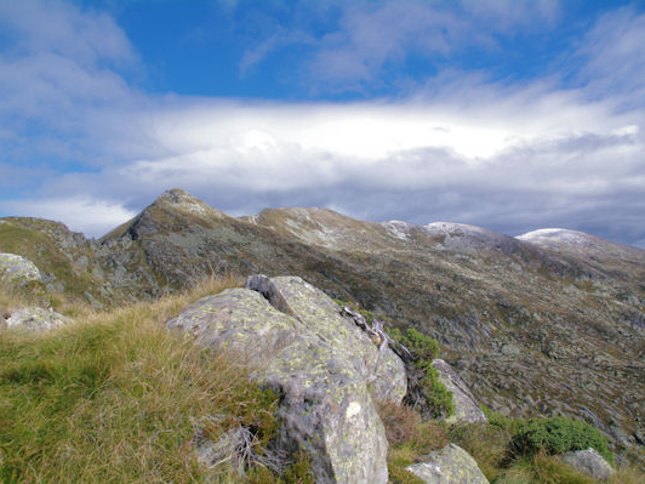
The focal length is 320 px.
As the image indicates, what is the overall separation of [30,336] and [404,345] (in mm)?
12257

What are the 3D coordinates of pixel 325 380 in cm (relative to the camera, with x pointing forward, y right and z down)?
(551, 5, 241)

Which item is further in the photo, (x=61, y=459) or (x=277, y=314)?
(x=277, y=314)

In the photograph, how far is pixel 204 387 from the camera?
4.66m

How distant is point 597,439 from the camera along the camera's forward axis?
1113cm

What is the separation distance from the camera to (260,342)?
618cm

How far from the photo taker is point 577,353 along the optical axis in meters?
69.2

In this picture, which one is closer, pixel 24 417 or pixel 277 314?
pixel 24 417

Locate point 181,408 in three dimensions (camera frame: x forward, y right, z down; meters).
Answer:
(4.22, -1.87, 2.21)

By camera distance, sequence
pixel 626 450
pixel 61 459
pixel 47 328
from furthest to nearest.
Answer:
pixel 626 450, pixel 47 328, pixel 61 459

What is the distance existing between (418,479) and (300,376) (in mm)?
3679

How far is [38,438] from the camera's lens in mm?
3470

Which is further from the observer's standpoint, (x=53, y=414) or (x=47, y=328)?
(x=47, y=328)

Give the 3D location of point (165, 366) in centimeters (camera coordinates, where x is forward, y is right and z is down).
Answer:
(454, -223, 179)

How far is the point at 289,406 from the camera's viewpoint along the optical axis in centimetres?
507

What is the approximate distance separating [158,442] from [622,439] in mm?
58433

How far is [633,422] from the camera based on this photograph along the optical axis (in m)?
44.2

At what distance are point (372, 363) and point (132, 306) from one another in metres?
7.24

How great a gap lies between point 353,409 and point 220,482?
226 centimetres

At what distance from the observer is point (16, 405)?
12.5 ft

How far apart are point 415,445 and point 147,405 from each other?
682 cm

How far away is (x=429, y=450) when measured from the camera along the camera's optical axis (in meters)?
8.06

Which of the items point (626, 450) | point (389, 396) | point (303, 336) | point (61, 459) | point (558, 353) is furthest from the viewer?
point (558, 353)
